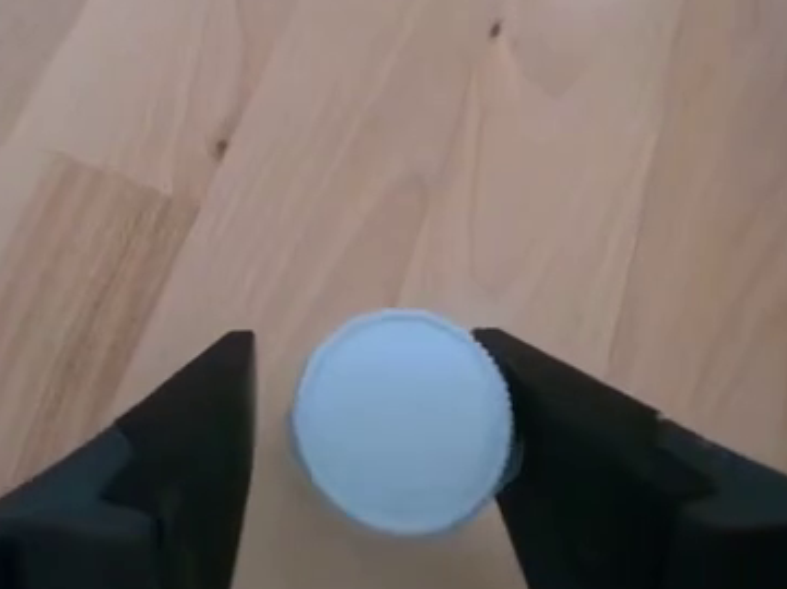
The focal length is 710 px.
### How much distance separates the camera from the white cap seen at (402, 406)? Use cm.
8.3 centimetres

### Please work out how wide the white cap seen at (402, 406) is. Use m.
0.025 metres

